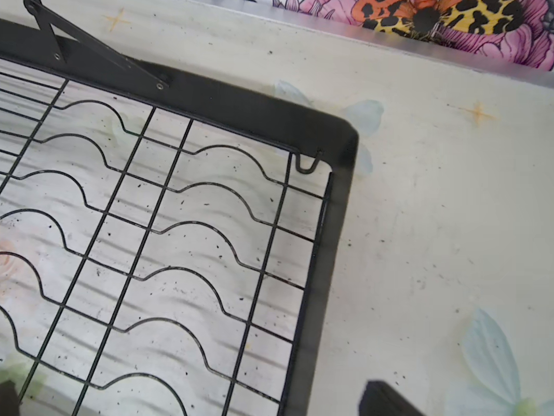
If I'm looking through this camera, how far away is point x=507, y=321 in centimeters? Leave out the unit.
31.2

Please report the distance between the lens and point x=304, y=8. Give it in centimeters. Leave out the unit.
42.3

Say how far point x=12, y=42 is from point x=304, y=8. Give it in centimeters. Leave out the unit.
31.7

Give me the range from the camera to point x=427, y=381. Give it in centimeters. Leave out the unit.
28.1

In the actual world, point x=416, y=1 is how far from point x=427, y=381 in centimeters? Leave out the unit.
33.7

does point x=12, y=42 sit closer to the lens than point x=416, y=1 does
yes

Distance of point x=460, y=329 from camera < 14cm?
no

